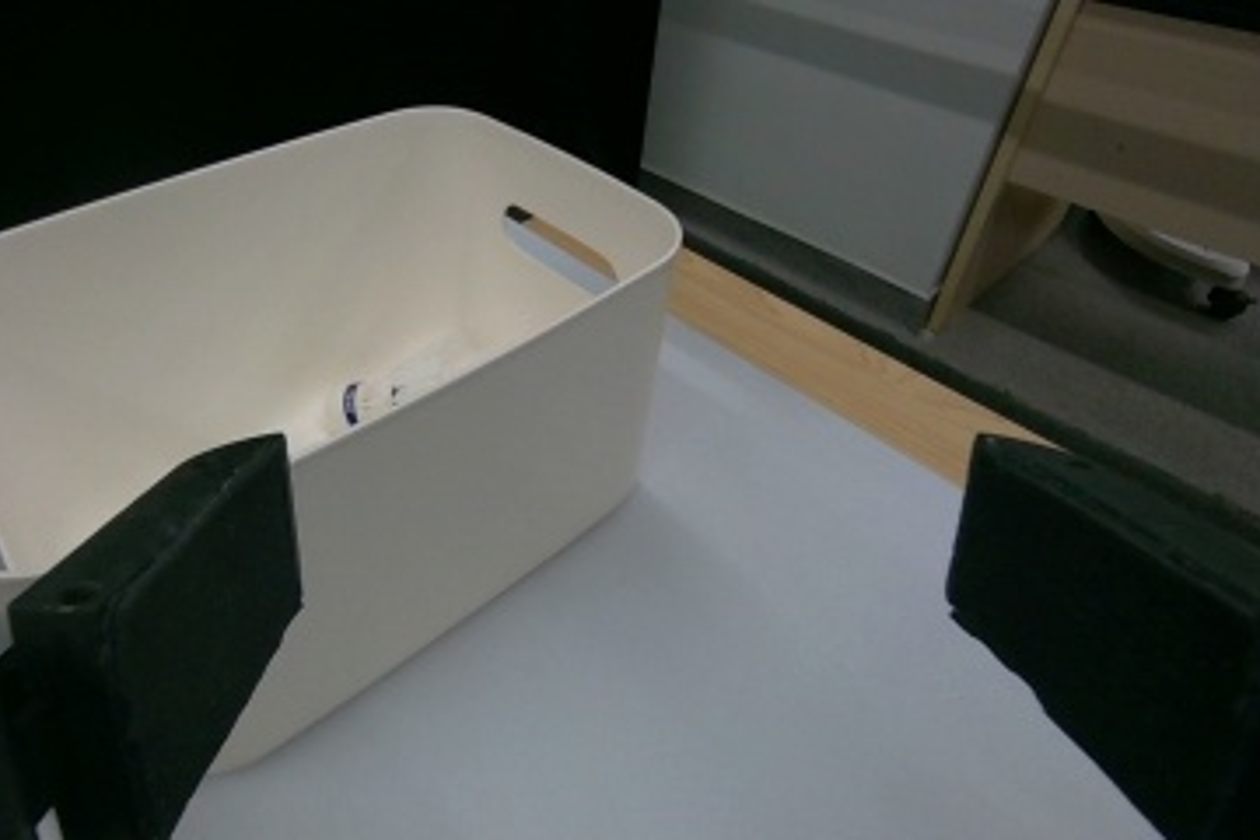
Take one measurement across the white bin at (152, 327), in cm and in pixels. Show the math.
Actual size ≈ 22.4 cm
Edge pixels: (224, 167), (391, 668)
Size in pixels = √((391 - 224)² + (668 - 167)²) = 528 px
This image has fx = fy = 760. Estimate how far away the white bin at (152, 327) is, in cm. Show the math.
Distance from the camera = focal length · actual size / size in pixels = 760 · 22.4 / 528 = 32.2 cm
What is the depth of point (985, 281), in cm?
153.2
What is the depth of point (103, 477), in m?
0.354
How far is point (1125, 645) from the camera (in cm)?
7.1
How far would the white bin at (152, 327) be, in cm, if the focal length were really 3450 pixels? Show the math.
Distance from the camera = focal length · actual size / size in pixels = 3450 · 22.4 / 528 = 146.4 cm
